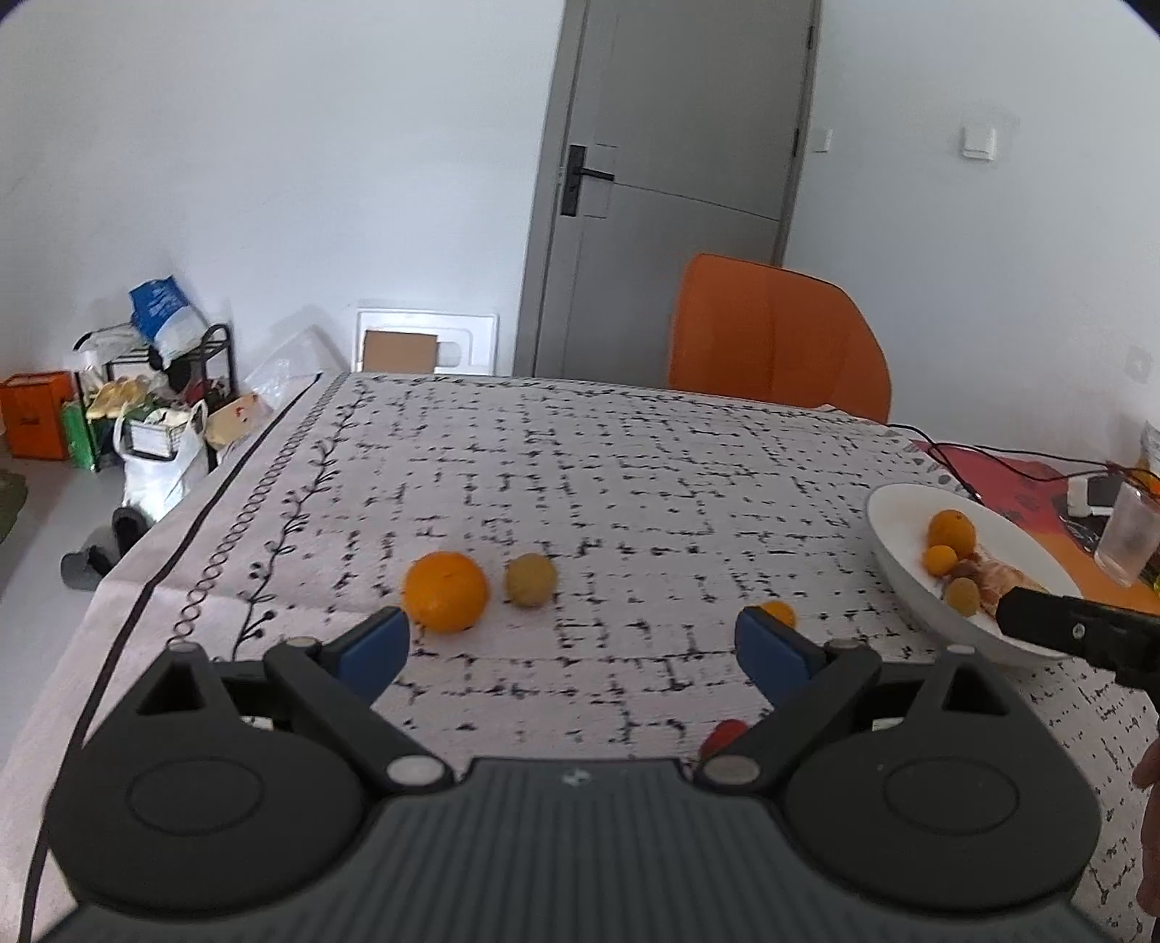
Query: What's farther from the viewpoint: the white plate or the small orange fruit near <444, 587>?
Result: The white plate.
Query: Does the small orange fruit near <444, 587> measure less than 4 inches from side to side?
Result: Yep.
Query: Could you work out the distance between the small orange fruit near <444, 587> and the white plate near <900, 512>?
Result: 13.1 inches.
